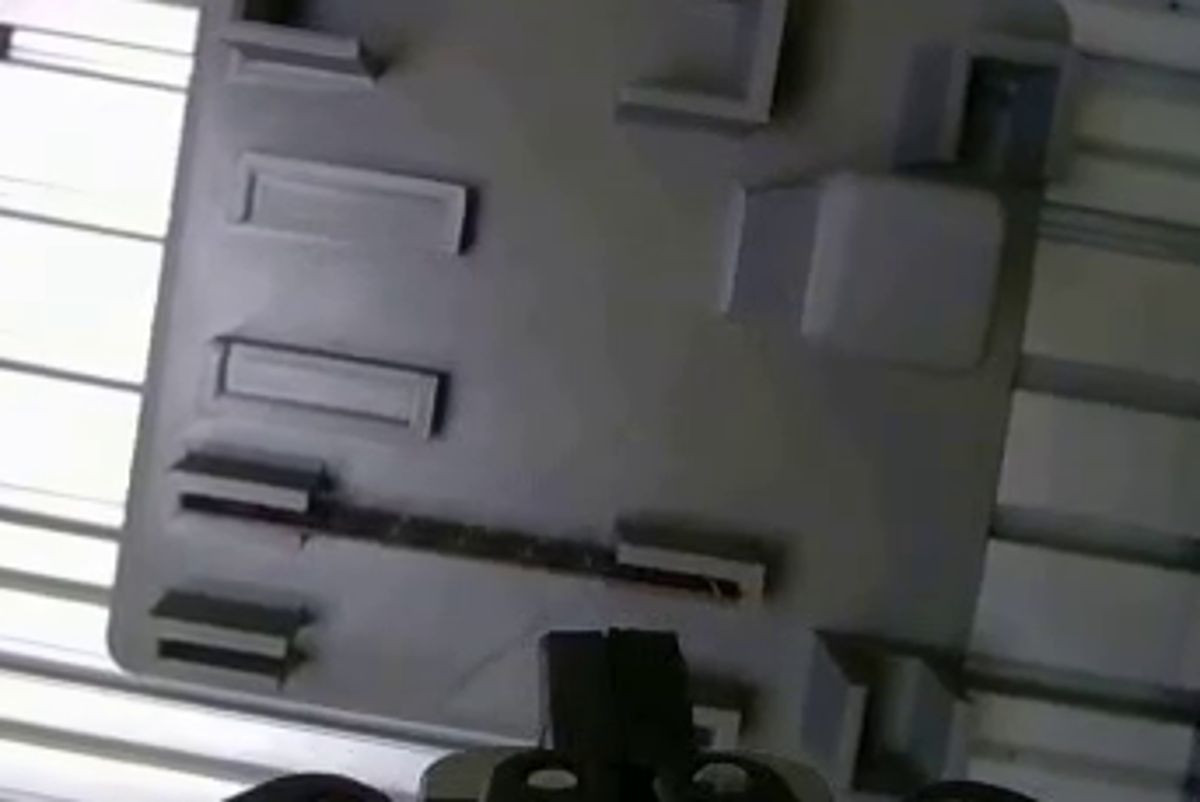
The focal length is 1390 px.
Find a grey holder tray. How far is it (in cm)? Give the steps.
Position in the image: (600, 253)
Edge pixels: (166, 276), (1010, 405)
Span in pixels = sqrt((1010 - 166)^2 + (405 - 276)^2) = 854 px
Actual span ≈ 21.6 cm
Depth = focal length * actual span / span in pixels = 1390 * 21.6 / 854 = 35.2 cm
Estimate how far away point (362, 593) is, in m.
0.35
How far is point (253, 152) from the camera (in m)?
0.35
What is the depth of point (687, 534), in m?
0.35
